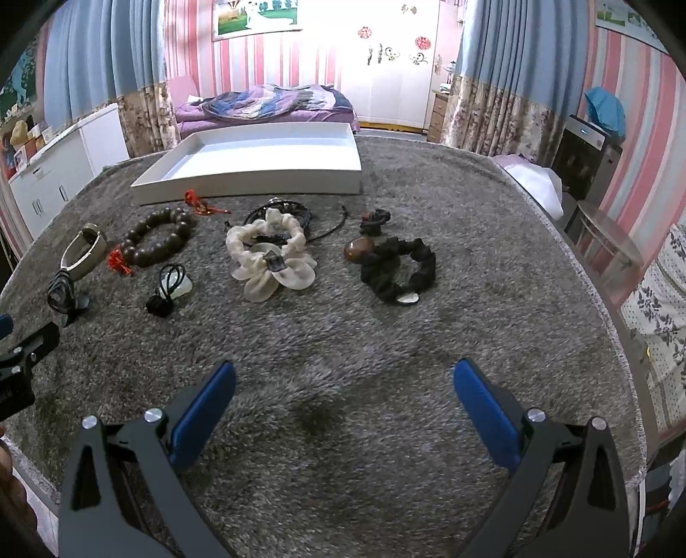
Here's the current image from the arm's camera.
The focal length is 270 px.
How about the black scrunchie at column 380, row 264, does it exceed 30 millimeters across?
Yes.
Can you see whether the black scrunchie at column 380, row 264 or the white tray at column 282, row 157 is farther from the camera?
Checking the black scrunchie at column 380, row 264 against the white tray at column 282, row 157, the farther from the camera turns out to be the white tray.
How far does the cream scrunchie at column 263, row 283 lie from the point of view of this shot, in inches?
The cream scrunchie at column 263, row 283 appears at a camera distance of 7.9 inches.
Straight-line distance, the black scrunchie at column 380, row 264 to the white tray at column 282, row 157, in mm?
The direct distance between the black scrunchie at column 380, row 264 and the white tray at column 282, row 157 works out to 289 millimeters.
